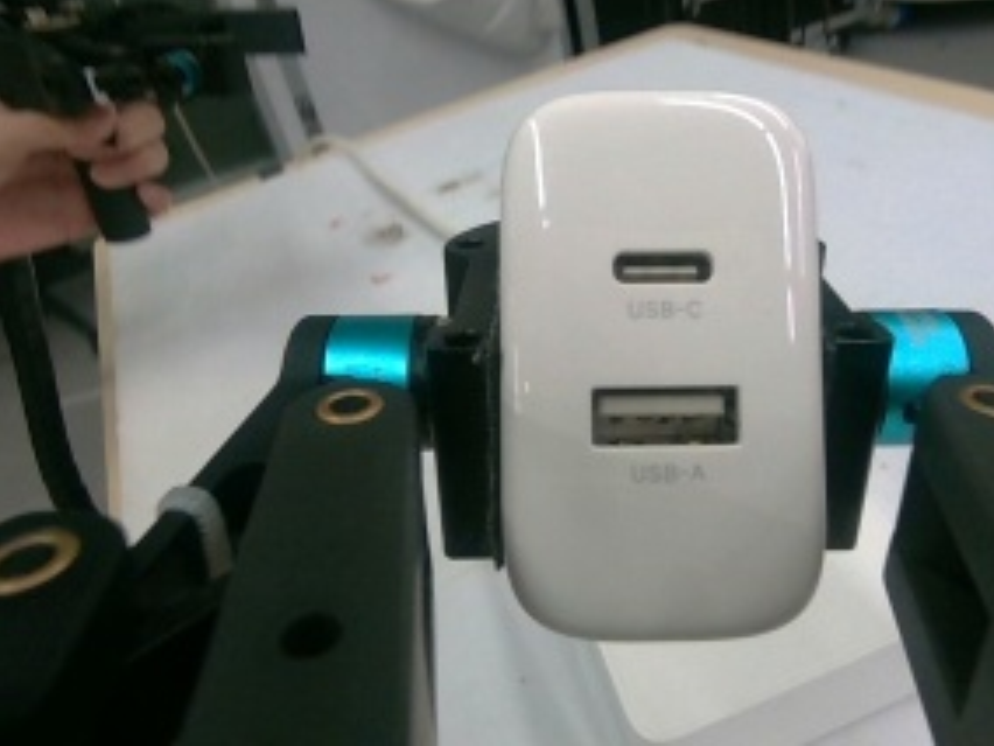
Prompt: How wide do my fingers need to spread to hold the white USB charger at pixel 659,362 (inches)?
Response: 1.3in.

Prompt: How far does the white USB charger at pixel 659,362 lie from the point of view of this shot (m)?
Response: 0.081m.

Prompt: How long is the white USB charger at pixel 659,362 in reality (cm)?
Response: 5.9cm.

